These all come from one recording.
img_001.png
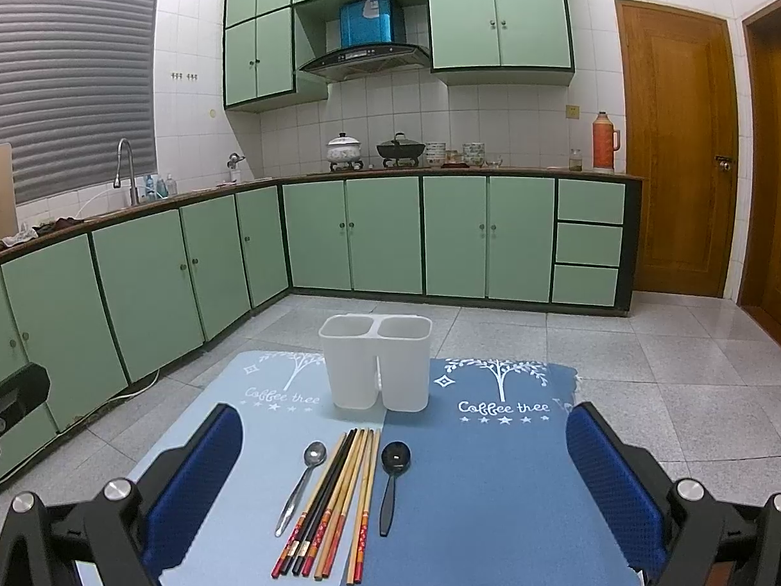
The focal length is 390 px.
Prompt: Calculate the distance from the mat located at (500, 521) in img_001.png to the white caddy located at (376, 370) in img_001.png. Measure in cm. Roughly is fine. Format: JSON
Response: {"estimate_cm": 27}

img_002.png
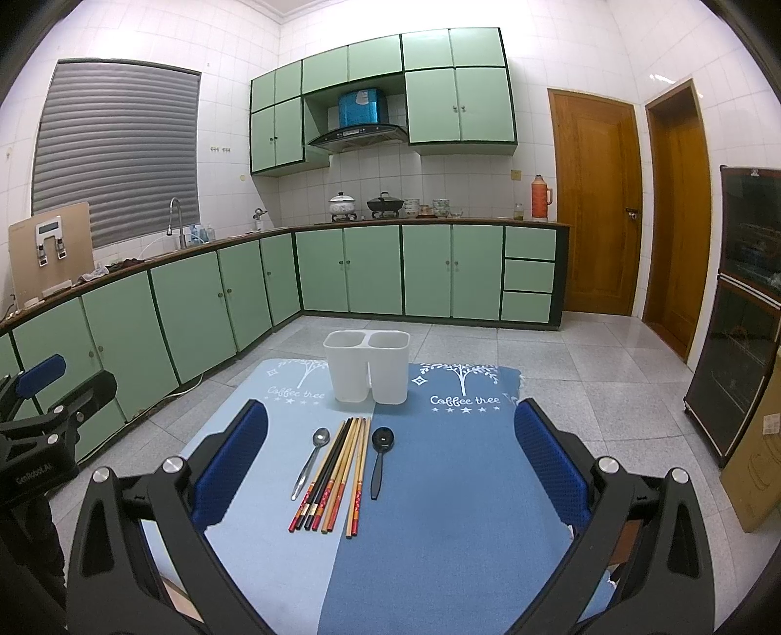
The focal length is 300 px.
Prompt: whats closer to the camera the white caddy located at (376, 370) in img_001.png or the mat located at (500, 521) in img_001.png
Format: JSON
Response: {"estimate": "mat"}

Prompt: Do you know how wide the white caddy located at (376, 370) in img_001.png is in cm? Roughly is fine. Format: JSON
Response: {"estimate_cm": 15}

